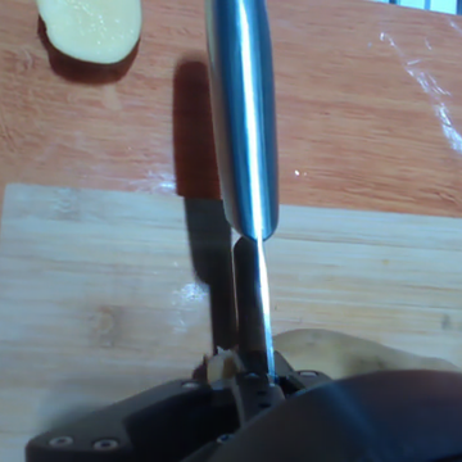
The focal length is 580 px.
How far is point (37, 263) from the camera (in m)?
0.268
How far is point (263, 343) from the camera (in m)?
0.178
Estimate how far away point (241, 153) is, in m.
0.191
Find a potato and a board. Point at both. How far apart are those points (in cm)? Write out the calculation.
Potato: pixel (93, 26), depth ≈ 28.6 cm
Board: pixel (438, 286), depth ≈ 28.1 cm
Offset across the image ≈ 21.0 cm
Depth offset = 28.6 − 28.1 = 0.5 cm
Straight-line distance = √(offset across the image² + depth offset²) = √(21.0² + 0.5²) = 21.0 cm
